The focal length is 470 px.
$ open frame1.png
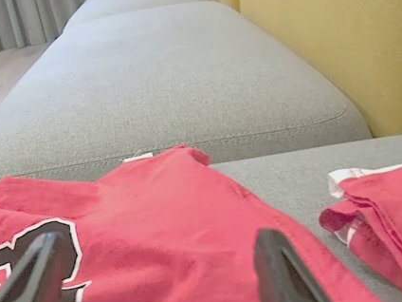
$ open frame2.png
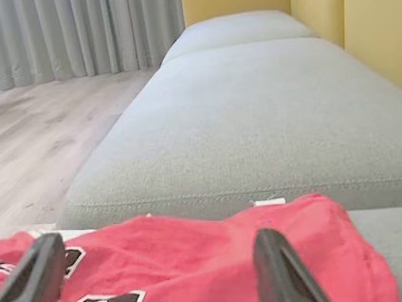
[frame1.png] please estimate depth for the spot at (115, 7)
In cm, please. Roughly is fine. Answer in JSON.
{"value_cm": 171}
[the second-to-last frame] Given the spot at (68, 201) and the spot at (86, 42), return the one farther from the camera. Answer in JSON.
{"value": "spot at (86, 42)"}
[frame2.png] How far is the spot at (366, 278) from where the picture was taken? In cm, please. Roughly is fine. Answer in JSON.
{"value_cm": 29}
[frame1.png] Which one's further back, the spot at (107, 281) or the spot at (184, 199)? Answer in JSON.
{"value": "spot at (184, 199)"}
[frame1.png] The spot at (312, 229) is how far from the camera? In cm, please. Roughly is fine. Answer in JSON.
{"value_cm": 29}
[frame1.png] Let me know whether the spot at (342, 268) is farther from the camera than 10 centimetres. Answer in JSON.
{"value": true}
